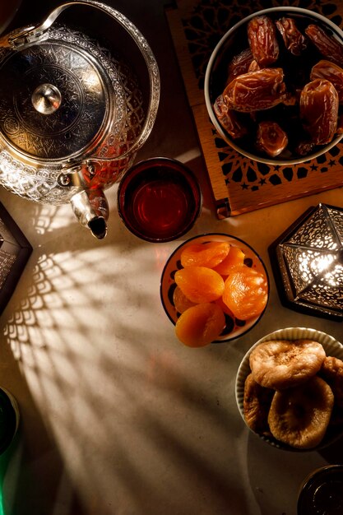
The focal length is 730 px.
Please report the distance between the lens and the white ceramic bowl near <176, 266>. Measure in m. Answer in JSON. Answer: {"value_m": 0.554}
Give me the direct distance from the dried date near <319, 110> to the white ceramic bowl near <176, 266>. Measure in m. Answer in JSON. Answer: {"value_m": 0.155}
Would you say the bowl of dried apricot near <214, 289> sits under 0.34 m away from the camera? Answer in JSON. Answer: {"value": false}
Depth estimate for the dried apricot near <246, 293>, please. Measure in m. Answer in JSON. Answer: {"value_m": 0.516}
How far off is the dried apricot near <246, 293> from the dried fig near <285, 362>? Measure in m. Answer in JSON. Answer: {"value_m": 0.055}
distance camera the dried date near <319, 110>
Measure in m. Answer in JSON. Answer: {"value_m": 0.490}
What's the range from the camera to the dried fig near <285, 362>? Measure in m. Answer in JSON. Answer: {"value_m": 0.507}
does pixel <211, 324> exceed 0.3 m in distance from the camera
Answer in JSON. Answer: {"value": true}
